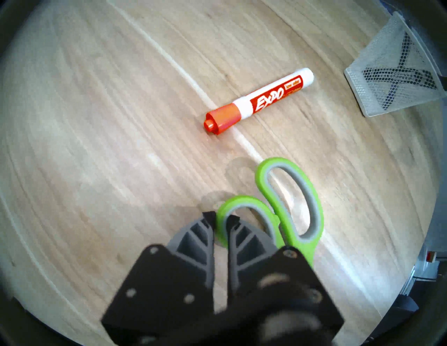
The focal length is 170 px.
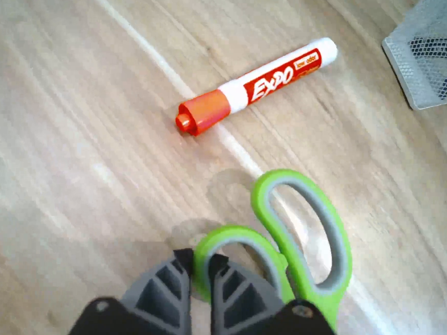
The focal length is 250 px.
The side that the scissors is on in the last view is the right.
